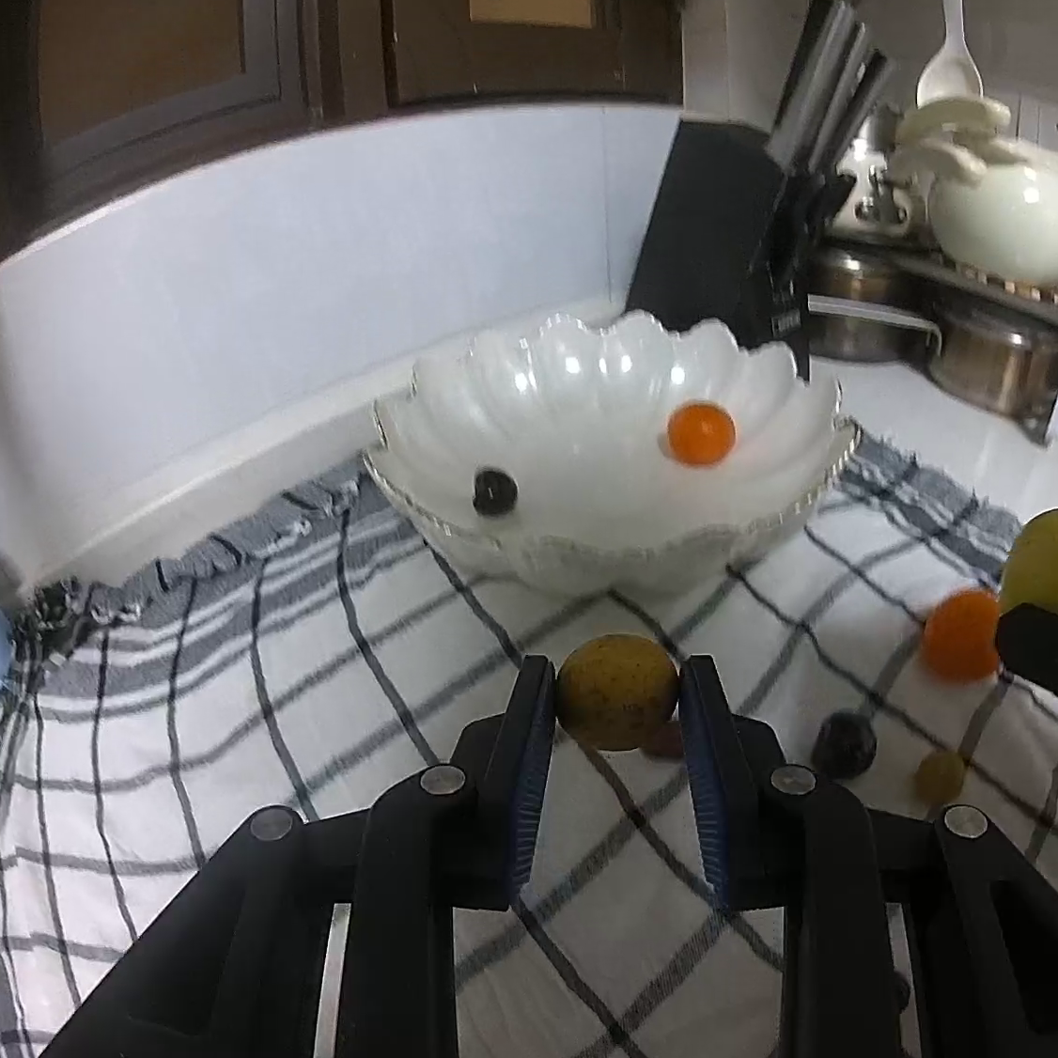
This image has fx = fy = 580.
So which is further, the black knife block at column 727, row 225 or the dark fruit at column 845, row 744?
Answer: The black knife block
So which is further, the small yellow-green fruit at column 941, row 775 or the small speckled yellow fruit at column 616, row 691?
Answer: The small yellow-green fruit
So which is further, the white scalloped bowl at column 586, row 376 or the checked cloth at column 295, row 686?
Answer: The white scalloped bowl
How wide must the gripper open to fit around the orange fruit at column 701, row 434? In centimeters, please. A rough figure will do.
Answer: 5 centimeters
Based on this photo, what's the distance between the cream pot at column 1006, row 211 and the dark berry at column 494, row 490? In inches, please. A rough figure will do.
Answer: 18 inches
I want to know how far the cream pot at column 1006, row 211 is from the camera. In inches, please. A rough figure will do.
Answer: 13 inches
